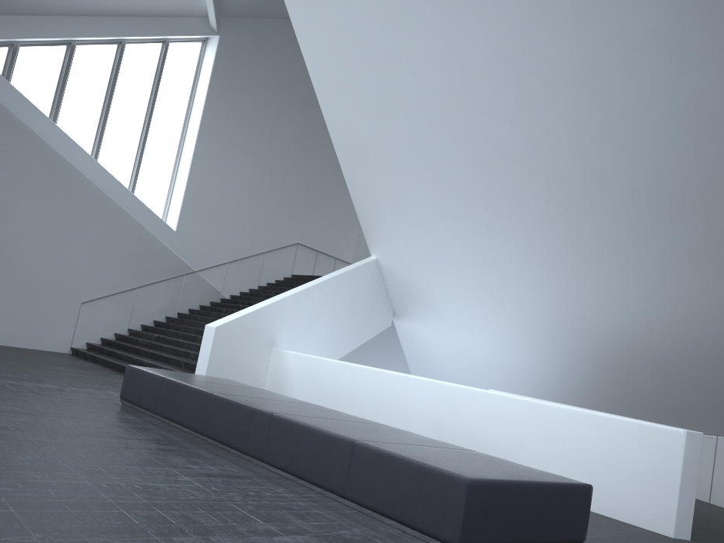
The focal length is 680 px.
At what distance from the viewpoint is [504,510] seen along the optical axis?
454cm

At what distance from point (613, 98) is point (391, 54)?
4.14 metres

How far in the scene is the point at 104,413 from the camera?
8051 mm

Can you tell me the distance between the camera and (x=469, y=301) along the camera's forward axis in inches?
569

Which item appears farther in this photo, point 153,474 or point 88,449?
point 88,449

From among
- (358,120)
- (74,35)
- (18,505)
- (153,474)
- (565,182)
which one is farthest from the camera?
(74,35)

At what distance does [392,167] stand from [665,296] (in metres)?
5.80

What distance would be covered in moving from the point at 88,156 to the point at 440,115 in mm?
9712

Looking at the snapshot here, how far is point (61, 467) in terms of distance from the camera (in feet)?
16.5

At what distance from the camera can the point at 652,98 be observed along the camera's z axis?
25.5 feet

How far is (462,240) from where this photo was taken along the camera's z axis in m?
13.1

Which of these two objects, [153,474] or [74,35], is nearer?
[153,474]

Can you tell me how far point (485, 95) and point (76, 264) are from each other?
37.0 feet

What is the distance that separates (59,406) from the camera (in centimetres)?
794

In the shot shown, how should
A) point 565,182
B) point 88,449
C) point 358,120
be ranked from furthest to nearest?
point 358,120 > point 565,182 > point 88,449

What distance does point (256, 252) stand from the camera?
71.4 feet

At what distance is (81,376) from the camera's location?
11.8m

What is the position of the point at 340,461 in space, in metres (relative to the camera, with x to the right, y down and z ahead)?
(-0.17, 1.46, 5.24)

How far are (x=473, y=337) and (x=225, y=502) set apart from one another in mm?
11119

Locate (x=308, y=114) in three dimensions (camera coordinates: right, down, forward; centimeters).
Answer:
(-181, -537, 2329)

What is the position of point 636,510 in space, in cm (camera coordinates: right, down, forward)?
(291, 253, 721)

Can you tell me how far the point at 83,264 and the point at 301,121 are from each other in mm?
9271

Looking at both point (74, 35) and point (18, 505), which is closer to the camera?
point (18, 505)
